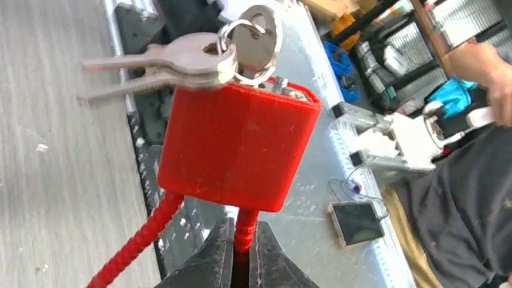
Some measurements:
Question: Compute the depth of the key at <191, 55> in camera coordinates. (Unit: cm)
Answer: 8.1 cm or so.

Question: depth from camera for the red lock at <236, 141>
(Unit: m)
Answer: Roughly 0.089 m from the viewpoint.

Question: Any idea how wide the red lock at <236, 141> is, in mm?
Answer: The red lock at <236, 141>: about 32 mm.

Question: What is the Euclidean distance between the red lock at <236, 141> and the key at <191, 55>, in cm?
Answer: It comes to 2.1 cm.

